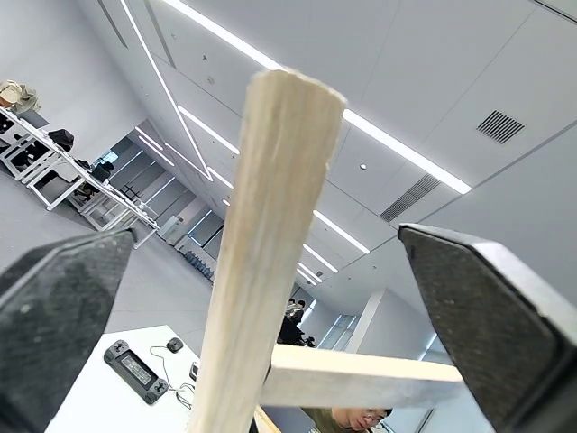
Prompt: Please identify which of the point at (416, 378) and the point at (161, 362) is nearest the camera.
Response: The point at (416, 378).

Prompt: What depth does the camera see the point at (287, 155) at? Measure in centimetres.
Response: About 7.2 cm.

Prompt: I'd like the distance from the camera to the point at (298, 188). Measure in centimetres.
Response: About 7.6 cm.

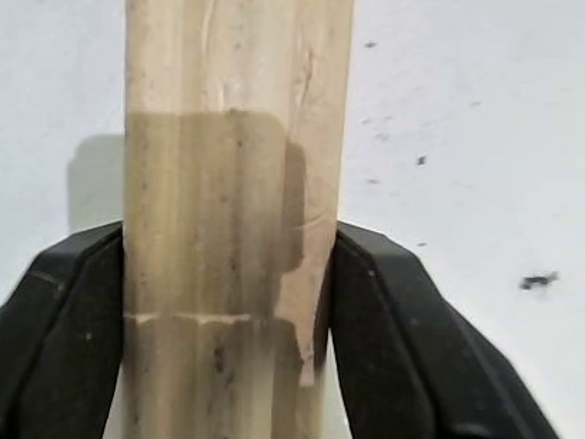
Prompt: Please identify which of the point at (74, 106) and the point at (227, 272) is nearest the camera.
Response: The point at (227, 272).

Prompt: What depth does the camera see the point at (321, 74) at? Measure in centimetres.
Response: About 8.4 cm.

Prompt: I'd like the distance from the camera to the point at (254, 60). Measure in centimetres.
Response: About 8.1 cm.

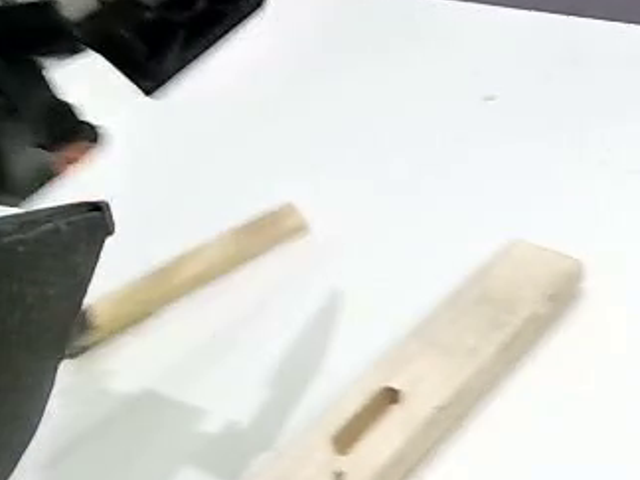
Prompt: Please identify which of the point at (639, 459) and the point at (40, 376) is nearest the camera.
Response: The point at (40, 376).

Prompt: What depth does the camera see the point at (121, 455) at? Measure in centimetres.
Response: About 27.9 cm.

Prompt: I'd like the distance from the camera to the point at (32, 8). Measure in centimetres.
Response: About 16.1 cm.

